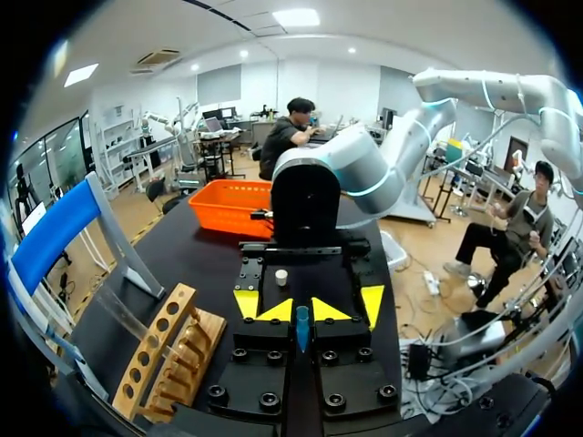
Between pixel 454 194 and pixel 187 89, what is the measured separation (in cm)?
742.3

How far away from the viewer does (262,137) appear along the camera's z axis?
358.9cm

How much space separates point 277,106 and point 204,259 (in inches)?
204.18

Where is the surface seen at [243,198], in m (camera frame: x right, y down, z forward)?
(-0.174, -0.088, 0.568)

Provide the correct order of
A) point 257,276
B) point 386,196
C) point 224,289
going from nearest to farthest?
point 257,276 < point 386,196 < point 224,289

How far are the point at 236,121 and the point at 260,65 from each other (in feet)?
5.834

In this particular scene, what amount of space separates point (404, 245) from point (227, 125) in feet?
16.331

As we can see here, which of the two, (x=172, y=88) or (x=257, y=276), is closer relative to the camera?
(x=257, y=276)

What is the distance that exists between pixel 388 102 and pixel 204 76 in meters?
5.358

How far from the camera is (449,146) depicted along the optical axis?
1721mm

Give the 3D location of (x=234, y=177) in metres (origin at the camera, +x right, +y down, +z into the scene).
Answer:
(-1.018, -0.767, 2.785)

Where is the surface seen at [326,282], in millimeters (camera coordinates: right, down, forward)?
(51, 109, 372)

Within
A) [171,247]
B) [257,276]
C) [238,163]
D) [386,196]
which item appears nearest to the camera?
[257,276]

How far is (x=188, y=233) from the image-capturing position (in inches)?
18.78

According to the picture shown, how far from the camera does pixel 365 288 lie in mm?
152

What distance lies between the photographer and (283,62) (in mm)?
3606

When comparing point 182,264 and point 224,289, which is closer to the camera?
point 224,289

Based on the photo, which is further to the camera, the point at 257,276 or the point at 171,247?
the point at 171,247

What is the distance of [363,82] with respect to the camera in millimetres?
3698

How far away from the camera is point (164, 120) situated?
1.830 m

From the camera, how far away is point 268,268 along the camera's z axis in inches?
15.60

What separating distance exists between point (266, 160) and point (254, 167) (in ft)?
5.409

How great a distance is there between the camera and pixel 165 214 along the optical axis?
53.58 inches
